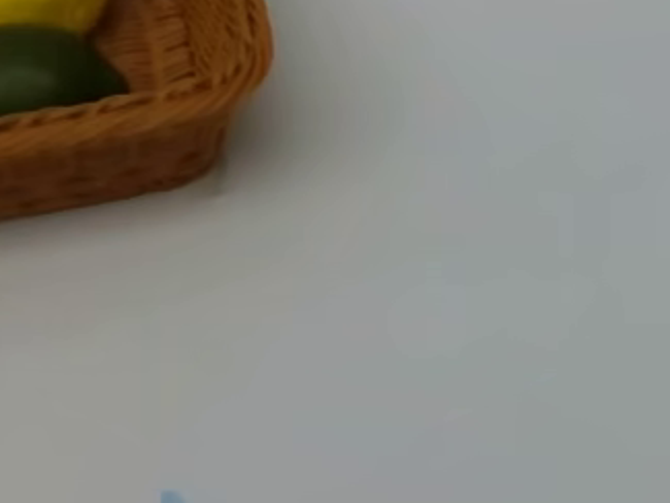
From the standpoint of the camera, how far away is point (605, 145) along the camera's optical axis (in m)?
0.530

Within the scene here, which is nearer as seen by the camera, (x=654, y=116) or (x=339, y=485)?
(x=339, y=485)

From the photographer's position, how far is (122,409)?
46.4 cm

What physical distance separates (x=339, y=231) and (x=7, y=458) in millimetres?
156

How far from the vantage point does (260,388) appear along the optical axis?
1.518ft

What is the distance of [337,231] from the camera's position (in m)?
0.513

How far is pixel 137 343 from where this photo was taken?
0.485 m

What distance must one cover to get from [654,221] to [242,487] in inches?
7.77

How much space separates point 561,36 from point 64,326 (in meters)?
0.265

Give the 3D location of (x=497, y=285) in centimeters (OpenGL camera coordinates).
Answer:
(6.4, -1.3, -48.3)

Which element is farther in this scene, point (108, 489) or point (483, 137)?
point (483, 137)

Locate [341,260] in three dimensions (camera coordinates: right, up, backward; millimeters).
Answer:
(2, -4, -502)

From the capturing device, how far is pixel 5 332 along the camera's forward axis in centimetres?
49.6

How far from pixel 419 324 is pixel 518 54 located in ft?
0.552

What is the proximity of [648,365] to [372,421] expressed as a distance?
0.339 ft

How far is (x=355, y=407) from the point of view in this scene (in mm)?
451

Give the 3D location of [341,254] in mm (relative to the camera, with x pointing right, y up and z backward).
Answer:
(2, -1, -504)

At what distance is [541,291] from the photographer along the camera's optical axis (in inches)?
18.82

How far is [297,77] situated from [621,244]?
17.9 cm

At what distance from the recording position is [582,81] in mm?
561
